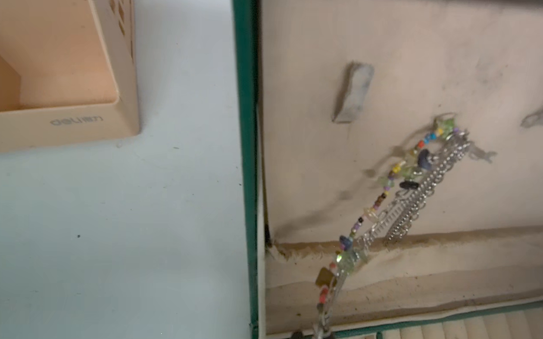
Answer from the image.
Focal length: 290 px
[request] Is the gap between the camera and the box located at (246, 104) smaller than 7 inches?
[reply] yes
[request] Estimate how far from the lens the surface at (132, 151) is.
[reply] 10.2 inches
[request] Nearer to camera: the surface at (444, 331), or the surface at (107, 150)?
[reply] the surface at (444, 331)
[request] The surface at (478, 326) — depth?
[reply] 6.7 inches
